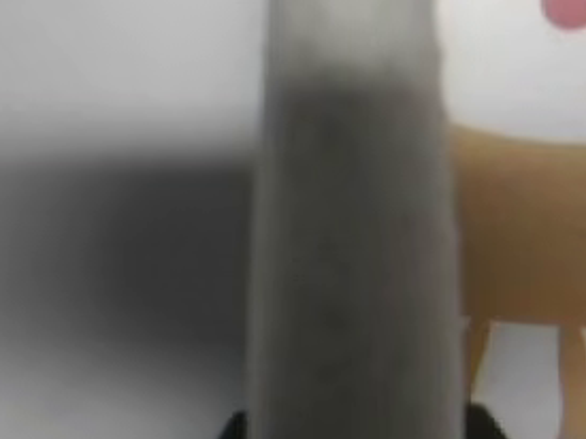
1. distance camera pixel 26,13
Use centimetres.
around 12.6 centimetres
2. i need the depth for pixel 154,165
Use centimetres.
around 12.9 centimetres
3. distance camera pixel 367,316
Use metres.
around 0.085 metres
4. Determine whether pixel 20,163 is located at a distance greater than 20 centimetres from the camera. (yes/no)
no
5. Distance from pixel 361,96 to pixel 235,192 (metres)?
around 0.044 metres
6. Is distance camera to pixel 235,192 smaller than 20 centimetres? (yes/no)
yes
